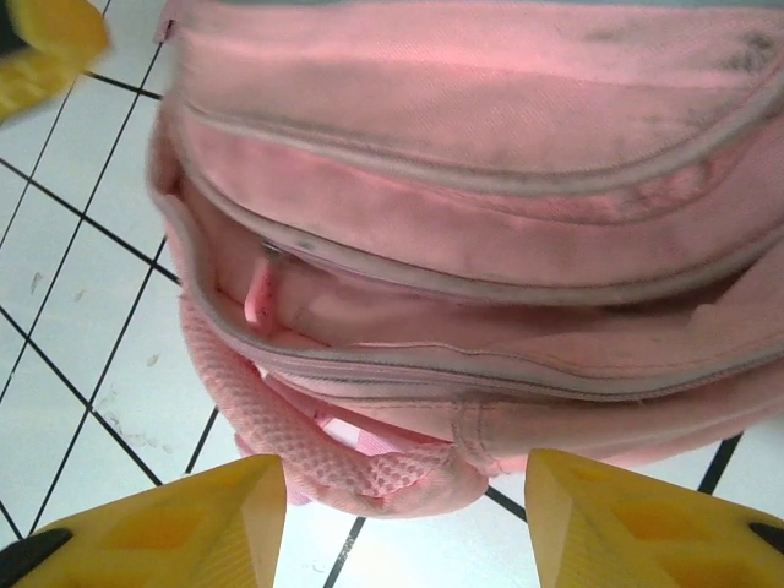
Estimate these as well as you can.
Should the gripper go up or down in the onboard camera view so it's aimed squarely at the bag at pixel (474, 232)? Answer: up
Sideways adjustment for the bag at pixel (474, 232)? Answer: right 21 mm
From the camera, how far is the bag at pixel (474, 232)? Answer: 135 mm
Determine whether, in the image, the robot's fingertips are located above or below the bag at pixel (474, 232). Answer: below
